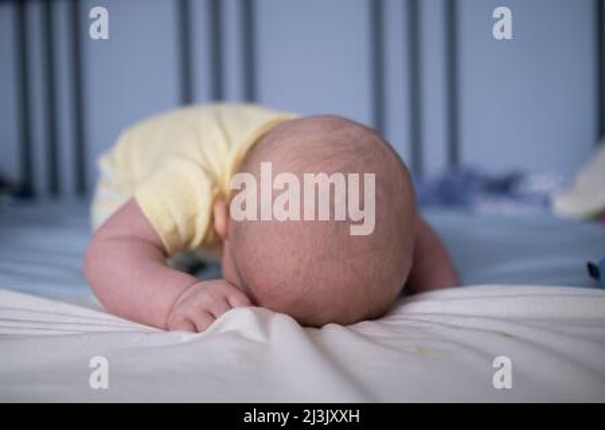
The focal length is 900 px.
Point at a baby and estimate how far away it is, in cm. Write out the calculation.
Pixel: (254, 250)
Opposite edges: (93, 212), (437, 237)
Apparent size = √((437 - 93)² + (237 - 212)²) = 345 px
True size ≈ 22.9 cm
Depth = focal length × true size / apparent size = 900 × 22.9 / 345 = 59.7 cm
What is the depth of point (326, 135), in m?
0.587
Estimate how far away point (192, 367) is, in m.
0.494
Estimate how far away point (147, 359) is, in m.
0.503
